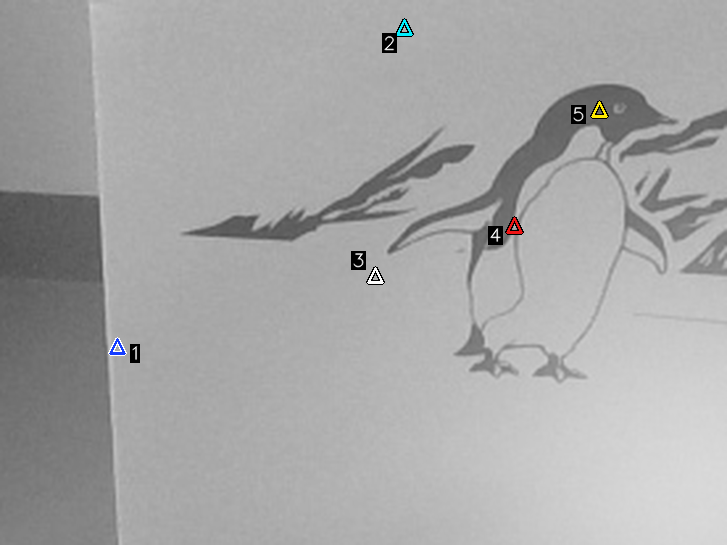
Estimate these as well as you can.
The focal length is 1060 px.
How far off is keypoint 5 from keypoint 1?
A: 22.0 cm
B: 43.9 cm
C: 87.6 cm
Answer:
A
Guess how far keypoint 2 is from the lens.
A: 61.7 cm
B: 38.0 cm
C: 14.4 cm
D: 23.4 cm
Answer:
B
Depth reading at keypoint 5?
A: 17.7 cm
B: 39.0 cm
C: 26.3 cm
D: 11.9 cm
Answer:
B
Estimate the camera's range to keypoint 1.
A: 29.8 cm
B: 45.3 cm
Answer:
B
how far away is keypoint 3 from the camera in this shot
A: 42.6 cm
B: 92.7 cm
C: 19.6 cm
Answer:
A
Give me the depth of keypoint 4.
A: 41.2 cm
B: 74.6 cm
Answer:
A
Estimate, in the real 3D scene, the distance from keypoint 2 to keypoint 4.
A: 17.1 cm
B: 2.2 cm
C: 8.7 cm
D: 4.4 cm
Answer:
C
